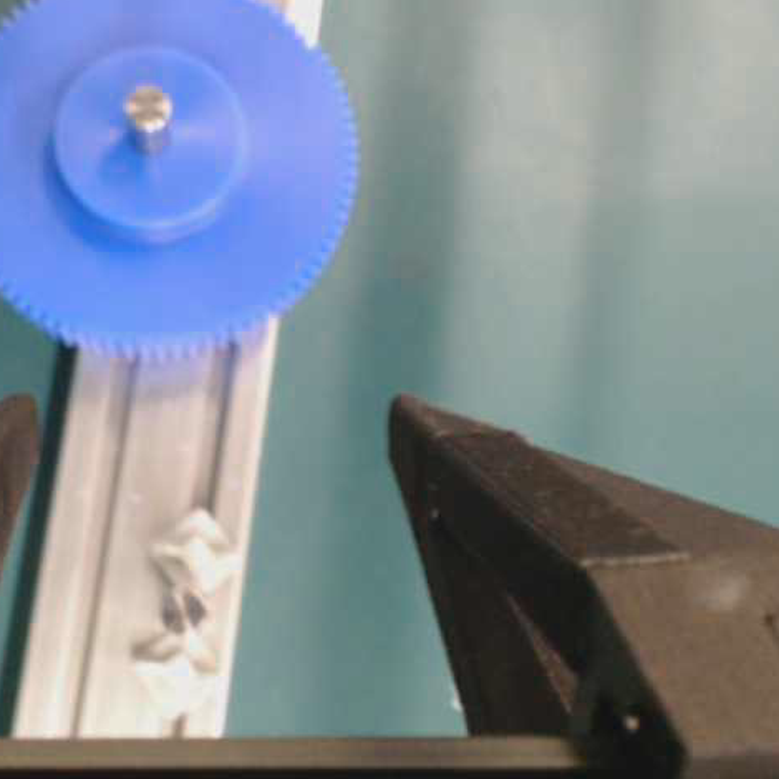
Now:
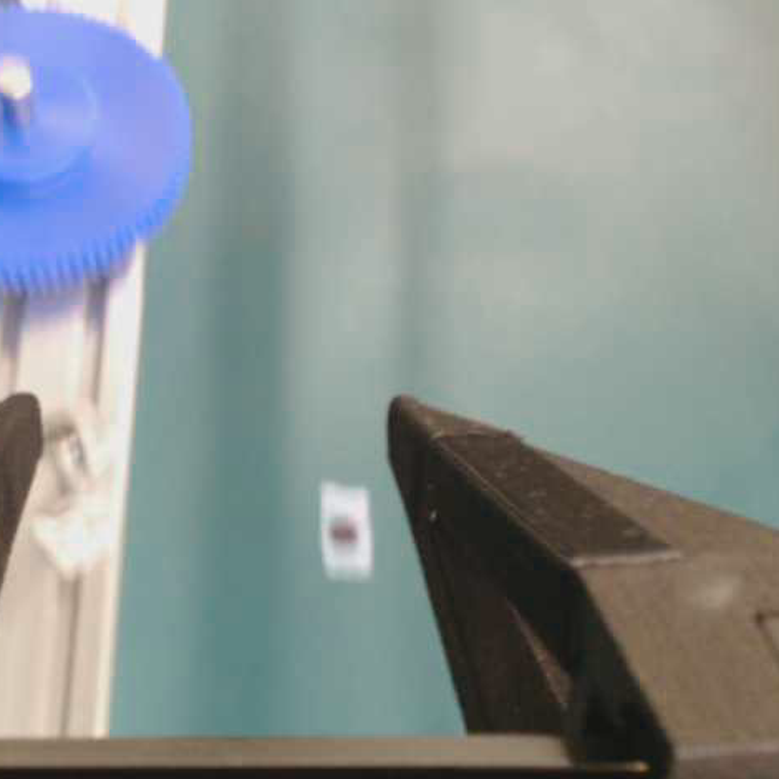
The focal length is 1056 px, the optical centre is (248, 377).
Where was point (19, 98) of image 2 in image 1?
[152, 131]
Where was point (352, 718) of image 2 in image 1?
out of view
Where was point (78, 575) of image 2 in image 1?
[183, 715]
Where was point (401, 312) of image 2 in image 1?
[586, 383]
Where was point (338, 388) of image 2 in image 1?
hidden
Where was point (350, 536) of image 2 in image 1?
hidden
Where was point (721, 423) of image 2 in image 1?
out of view
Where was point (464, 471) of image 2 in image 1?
on the gripper
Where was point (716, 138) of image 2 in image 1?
out of view
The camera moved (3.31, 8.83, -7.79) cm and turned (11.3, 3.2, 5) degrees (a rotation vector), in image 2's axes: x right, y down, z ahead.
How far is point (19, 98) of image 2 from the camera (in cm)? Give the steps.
Same point in image 1: (152, 131)
Lens distortion: small
With the camera's turn undone = (152, 131) rotated by (-11.3, -3.2, -5) degrees = (83, 354)
Parallax in y = 354 − 98 = 256 px
Pixels from centre = 354 − 377 = -23 px
Depth = (focal length × move down − pixels from centre × move ahead) / parallax = (1056 × 8.83 − (-23) × (-7.79)) / 256 = (9324.48 − 179.17) / 256 = 9145.31 / 256 = 35.7 cm
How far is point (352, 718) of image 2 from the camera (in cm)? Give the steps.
Same point in image 1: out of view, so can't triangulate
Depth by eye ≈ 35.7 cm
